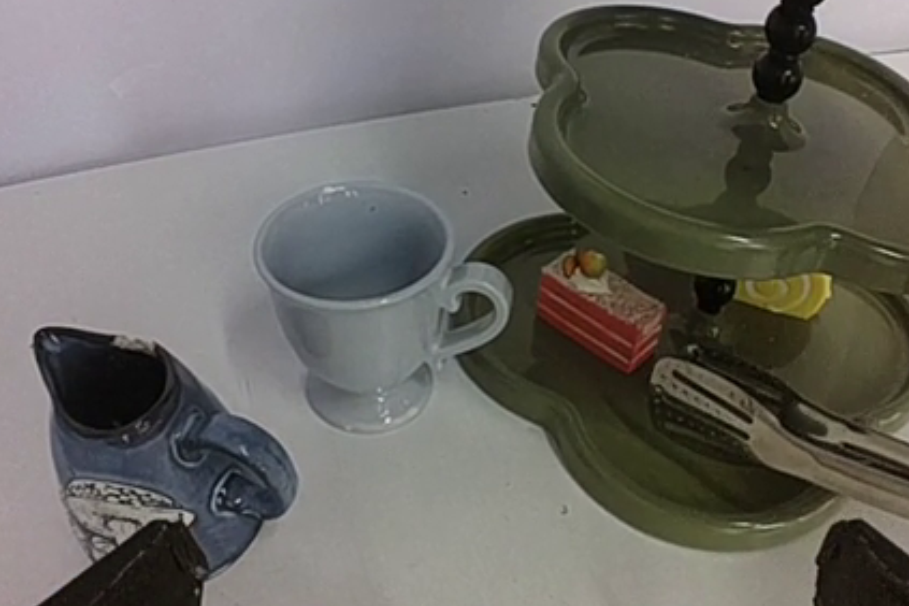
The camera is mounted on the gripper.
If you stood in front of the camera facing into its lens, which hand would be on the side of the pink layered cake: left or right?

left

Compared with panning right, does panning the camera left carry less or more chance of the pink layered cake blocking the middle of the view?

less

